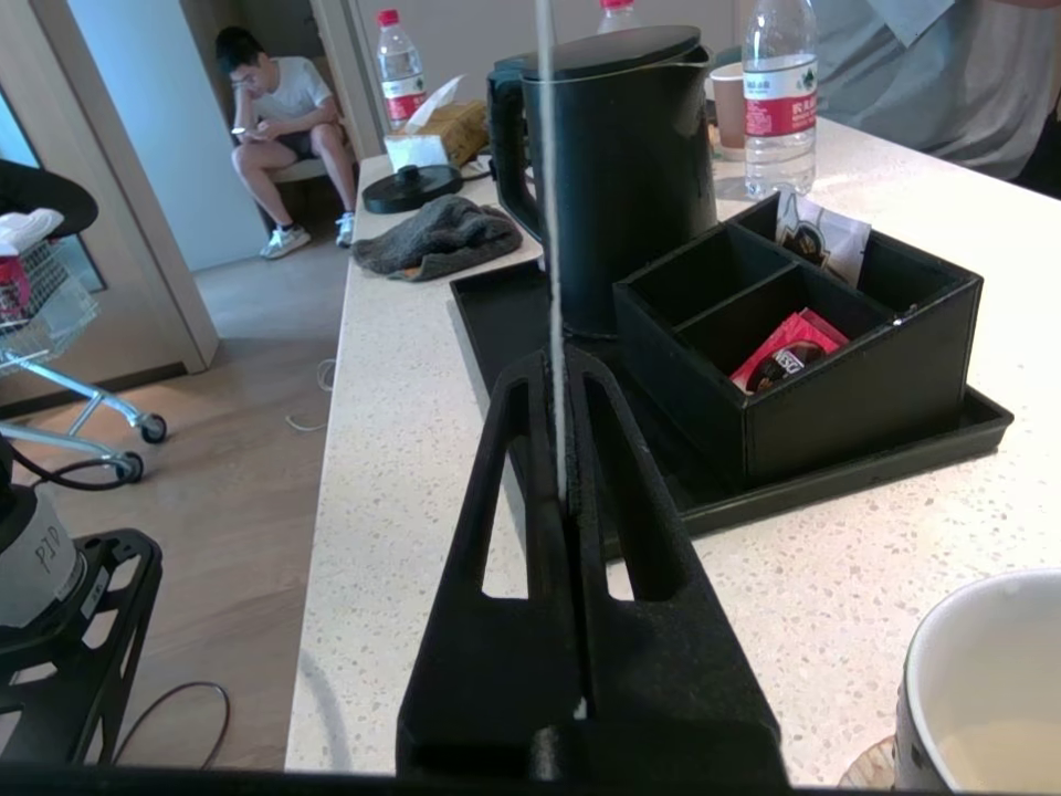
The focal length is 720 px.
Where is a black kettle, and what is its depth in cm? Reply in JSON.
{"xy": [632, 175], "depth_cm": 45.5}
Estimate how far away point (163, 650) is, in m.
1.483
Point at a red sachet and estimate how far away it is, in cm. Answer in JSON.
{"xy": [805, 327], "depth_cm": 37.2}
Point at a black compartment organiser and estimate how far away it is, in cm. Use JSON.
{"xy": [873, 399], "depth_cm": 32.8}
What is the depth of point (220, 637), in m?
1.486
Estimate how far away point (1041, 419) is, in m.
0.364
